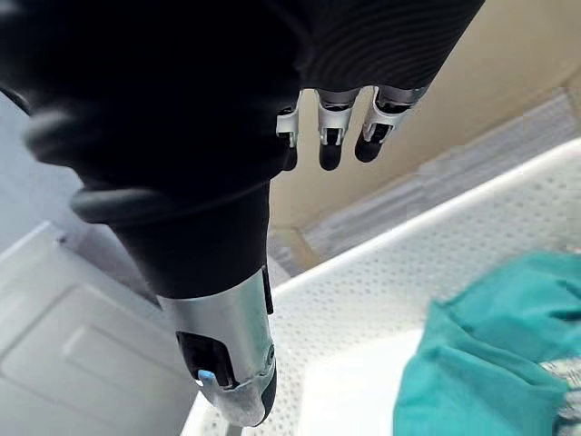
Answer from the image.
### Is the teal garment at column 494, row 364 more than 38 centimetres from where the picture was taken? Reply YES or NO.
NO

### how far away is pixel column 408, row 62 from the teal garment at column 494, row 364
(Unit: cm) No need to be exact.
around 22 centimetres

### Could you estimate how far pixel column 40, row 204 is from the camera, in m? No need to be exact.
around 0.40 metres

